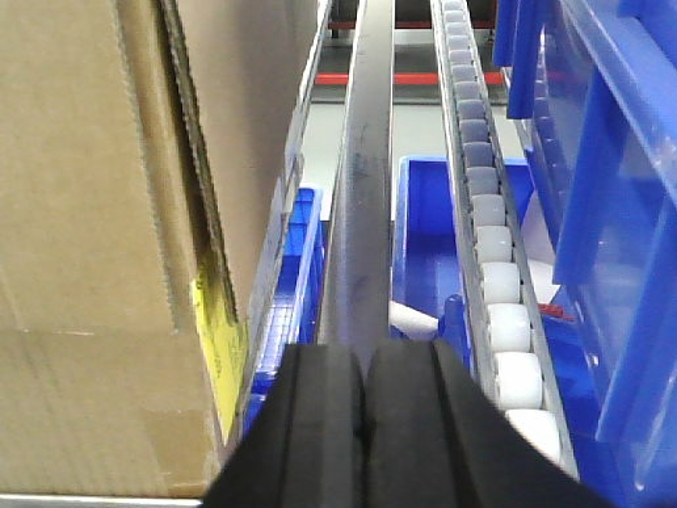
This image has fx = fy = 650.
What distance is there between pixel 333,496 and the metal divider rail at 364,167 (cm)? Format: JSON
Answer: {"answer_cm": 42.5}
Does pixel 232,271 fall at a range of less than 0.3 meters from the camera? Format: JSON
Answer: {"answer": true}
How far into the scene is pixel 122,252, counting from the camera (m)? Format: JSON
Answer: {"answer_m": 0.182}
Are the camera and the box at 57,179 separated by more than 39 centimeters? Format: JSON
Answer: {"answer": false}
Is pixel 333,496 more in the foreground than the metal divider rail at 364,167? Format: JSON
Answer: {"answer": true}
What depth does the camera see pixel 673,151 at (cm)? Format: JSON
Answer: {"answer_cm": 18.8}
